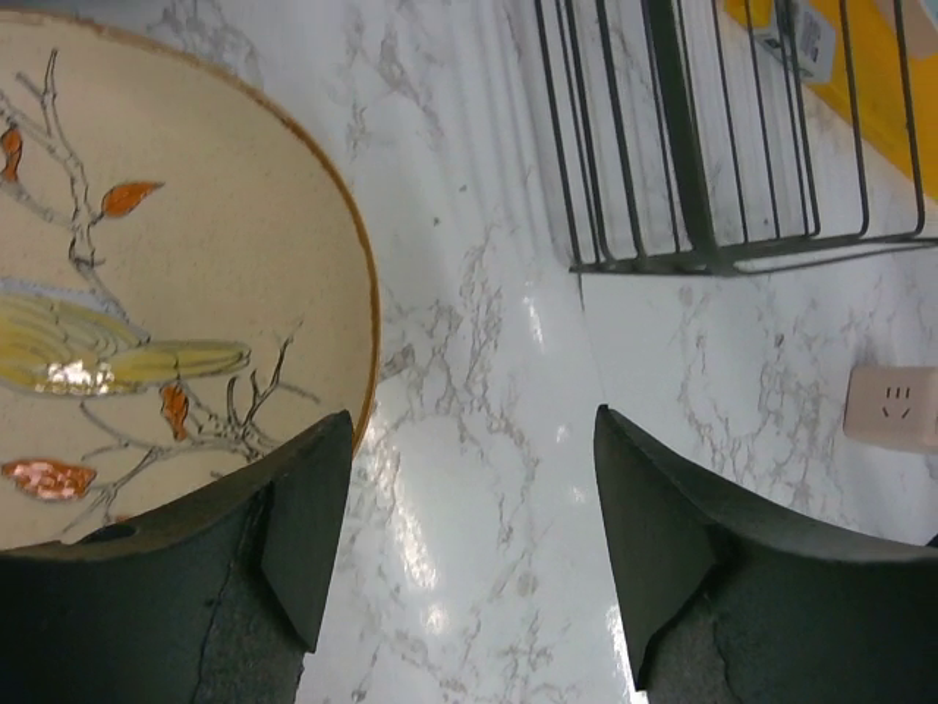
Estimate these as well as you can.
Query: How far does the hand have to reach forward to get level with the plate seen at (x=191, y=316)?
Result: ~6.7 cm
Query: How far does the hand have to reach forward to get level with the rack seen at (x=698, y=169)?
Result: ~9.2 cm
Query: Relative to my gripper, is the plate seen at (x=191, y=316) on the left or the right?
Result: left
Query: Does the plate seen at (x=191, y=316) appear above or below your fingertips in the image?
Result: above
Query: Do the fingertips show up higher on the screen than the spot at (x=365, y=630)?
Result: yes
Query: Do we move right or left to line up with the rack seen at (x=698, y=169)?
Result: right
